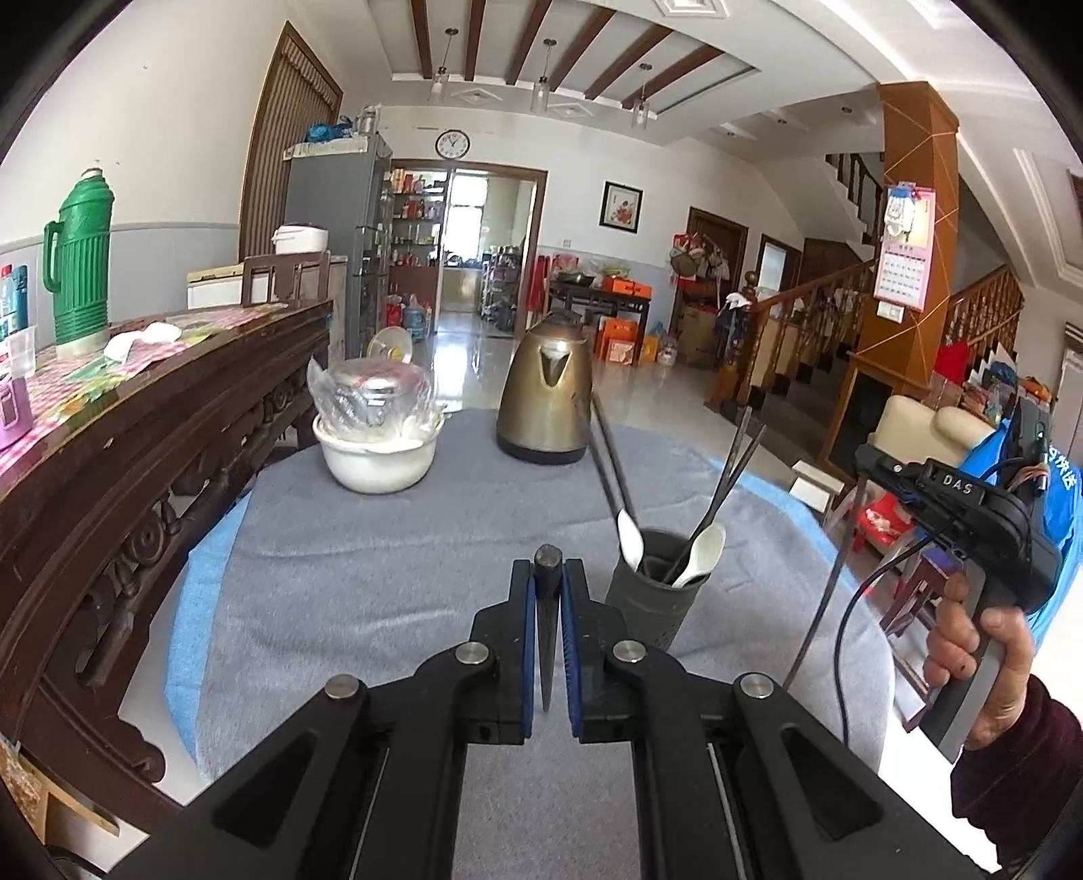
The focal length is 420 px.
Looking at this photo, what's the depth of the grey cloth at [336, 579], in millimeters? 340
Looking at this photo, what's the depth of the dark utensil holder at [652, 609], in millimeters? 280
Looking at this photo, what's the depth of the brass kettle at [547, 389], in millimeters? 553
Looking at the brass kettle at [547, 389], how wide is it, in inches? 4.7
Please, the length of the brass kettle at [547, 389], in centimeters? 21.5
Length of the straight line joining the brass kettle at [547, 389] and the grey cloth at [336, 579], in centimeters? 35.5
